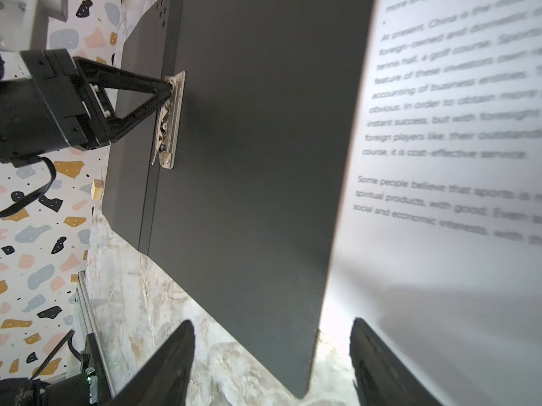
**Has pixel column 28, row 151 got more than 45 cm of space between it and the camera?
a) No
b) Yes**
a)

**Pixel column 401, row 161 vs pixel column 154, row 192: is the first one farther from the camera?
a) No
b) Yes**
a)

**Pixel column 16, row 90 is it farther from camera than pixel column 136, row 242?
a) No
b) Yes**
a)

**Next, the distance between pixel column 16, row 90 and pixel column 28, row 151.
a) 3 cm
b) 4 cm**
b)

**Pixel column 112, row 203 closer than pixel column 14, row 38?
a) No
b) Yes**
a)

